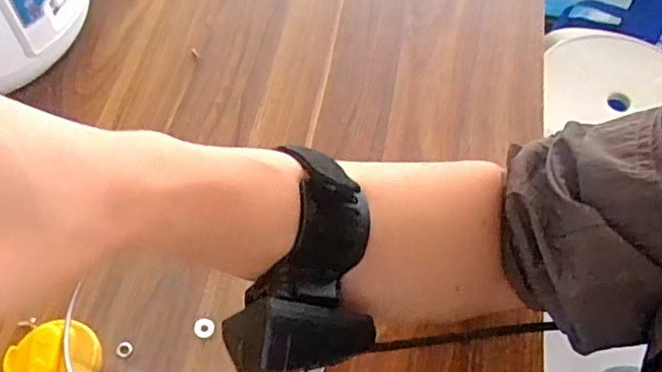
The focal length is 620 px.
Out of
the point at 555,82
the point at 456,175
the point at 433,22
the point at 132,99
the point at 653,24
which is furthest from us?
the point at 653,24

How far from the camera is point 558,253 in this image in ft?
0.980

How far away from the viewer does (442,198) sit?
31.0cm

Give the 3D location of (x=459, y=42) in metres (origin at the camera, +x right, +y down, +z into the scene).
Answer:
(0.110, -0.124, 0.542)

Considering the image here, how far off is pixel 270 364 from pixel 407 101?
29.5 cm

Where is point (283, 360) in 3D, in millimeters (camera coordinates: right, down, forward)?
(-20, 74, 261)

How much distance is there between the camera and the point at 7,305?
184 mm

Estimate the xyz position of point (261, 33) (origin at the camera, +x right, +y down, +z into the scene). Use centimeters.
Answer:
(-6.0, -13.2, 54.2)

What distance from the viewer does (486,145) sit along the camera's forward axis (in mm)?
489

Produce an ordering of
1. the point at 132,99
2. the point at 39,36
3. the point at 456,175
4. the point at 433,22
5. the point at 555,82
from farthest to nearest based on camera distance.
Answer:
the point at 555,82, the point at 433,22, the point at 132,99, the point at 39,36, the point at 456,175

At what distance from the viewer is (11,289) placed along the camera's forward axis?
184 mm

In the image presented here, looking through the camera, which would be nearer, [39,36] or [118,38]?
[39,36]

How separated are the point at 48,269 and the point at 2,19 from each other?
310mm

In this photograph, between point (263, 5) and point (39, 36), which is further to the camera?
point (263, 5)

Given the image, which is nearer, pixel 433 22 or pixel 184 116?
pixel 184 116

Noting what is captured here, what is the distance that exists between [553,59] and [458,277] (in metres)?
0.698

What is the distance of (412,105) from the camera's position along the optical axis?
1.633 feet

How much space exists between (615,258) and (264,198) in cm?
16.0

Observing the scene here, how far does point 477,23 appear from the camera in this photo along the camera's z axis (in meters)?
0.557

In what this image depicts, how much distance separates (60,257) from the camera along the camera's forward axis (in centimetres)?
19.2

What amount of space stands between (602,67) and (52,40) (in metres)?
0.767

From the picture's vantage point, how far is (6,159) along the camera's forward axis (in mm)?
182

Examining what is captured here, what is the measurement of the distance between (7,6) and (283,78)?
0.206 m
